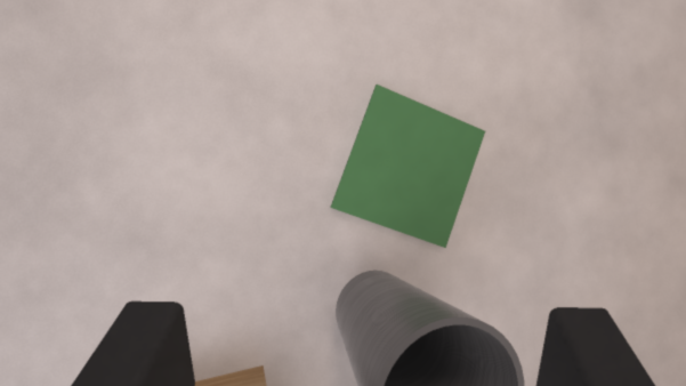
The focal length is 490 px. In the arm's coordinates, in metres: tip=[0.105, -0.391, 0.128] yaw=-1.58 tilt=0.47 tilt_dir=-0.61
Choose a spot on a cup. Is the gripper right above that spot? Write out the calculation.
Cup: pixel (432, 361)
Where the gripper would land: (269, 202)
Error right in the image ≈ 0.083 m
Error up in the image ≈ -0.080 m
Image right, in the arm's axes = (cos(yaw), sin(yaw)) = (cos(-1.58), sin(-1.58)) = (-0.009, -1.000)
Image up, in the arm's axes = (-sin(yaw), cos(yaw)) = (1.000, -0.009)
Move = error right · image right + error up · image up = 0.083 · (-0.009, -1.000) + (-0.080) · (1.000, -0.009) = (-0.081, -0.082) m
Target = tip + move = (0.105, -0.391) + (-0.081, -0.082) = (0.024, -0.473) m
Distance to move = √((-0.081)² + (-0.082)²) = 0.115 m
Lined up (within 0.02 m)? 0.115 ≥ 0.02, so no
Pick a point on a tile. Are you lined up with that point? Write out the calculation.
Tile: pixel (409, 167)
Where the gripper would land: (269, 202)
Error right in the image ≈ 0.085 m
Error up in the image ≈ 0.020 m
Image right, in the arm's axes = (cos(yaw), sin(yaw)) = (cos(-1.58), sin(-1.58)) = (-0.009, -1.000)
Image up, in the arm's axes = (-sin(yaw), cos(yaw)) = (1.000, -0.009)
Move = error right · image right + error up · image up = 0.085 · (-0.009, -1.000) + 0.020 · (1.000, -0.009) = (0.019, -0.085) m
Target = tip + move = (0.105, -0.391) + (0.019, -0.085) = (0.124, -0.476) m
Distance to move = √(0.019² + (-0.085)²) = 0.087 m
Lined up (within 0.02 m)? 0.087 ≥ 0.02, so no
